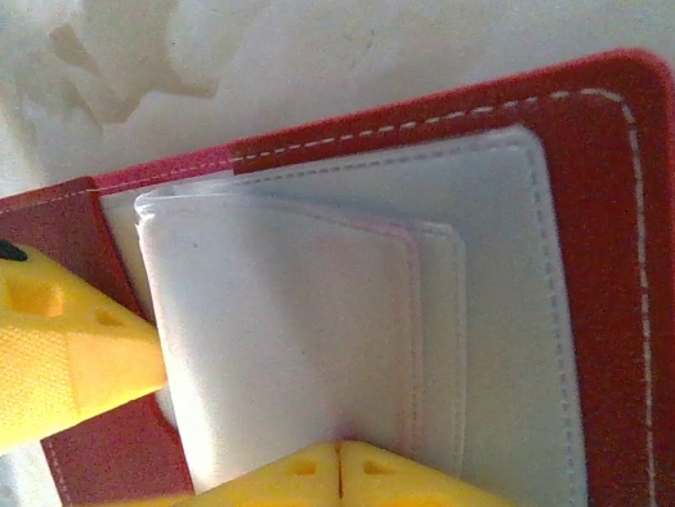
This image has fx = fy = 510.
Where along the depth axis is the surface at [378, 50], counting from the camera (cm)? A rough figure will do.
7

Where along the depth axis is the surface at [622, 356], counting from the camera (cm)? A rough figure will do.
6

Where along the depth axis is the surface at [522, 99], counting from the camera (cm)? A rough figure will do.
6

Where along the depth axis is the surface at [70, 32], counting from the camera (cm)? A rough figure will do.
10

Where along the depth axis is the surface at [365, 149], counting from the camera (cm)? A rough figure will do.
7

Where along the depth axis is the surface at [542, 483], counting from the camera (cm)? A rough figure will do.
7

